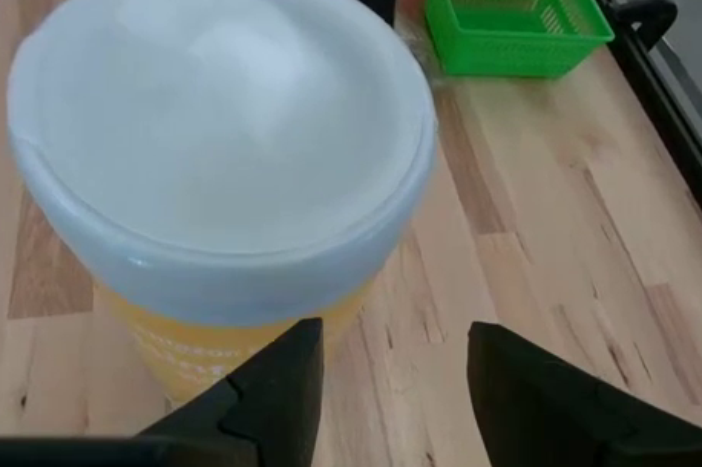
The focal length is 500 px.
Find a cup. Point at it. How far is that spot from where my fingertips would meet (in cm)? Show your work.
Where the fingertips would meet: pixel (397, 336), depth ≈ 10.9 cm
Cup: pixel (223, 120), depth ≈ 12.1 cm
Ahead = object depth - fingertip depth = 12.1 - 10.9 = 1.2 cm
Right of the fingertips ≈ -4.2 cm
Down from the fingertips ≈ -5.1 cm
Total distance = sqrt(ahead^2 + right^2 + down^2) = sqrt(1.2^2 + (-4.2)^2 + (-5.1)^2) = 6.7 cm
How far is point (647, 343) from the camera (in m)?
0.36
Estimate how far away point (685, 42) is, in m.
2.15
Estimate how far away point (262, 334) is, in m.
0.13
